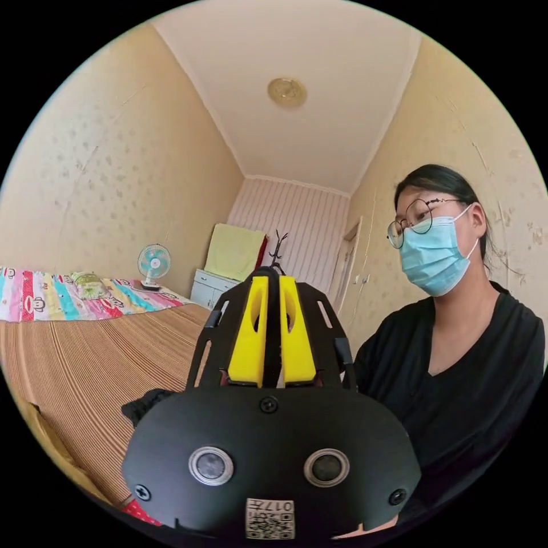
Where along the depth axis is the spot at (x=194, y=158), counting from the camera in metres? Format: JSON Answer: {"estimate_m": 1.79}
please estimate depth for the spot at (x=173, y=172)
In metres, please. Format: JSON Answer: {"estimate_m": 1.57}
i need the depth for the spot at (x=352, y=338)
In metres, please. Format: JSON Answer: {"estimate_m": 1.46}
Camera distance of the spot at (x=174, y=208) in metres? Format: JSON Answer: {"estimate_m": 1.85}
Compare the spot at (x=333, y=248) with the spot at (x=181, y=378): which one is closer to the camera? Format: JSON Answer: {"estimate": "spot at (x=181, y=378)"}
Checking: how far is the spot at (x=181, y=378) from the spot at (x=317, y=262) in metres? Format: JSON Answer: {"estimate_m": 2.84}
